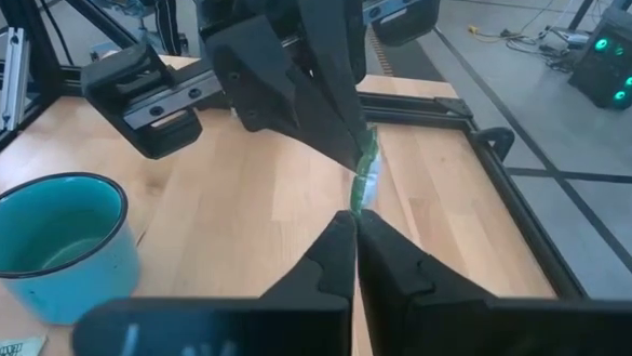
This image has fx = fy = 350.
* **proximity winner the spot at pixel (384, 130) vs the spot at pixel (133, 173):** spot at pixel (133, 173)
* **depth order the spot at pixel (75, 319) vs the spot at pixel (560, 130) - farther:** spot at pixel (560, 130)
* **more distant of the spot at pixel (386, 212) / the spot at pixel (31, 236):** spot at pixel (386, 212)
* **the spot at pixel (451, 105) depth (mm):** 656
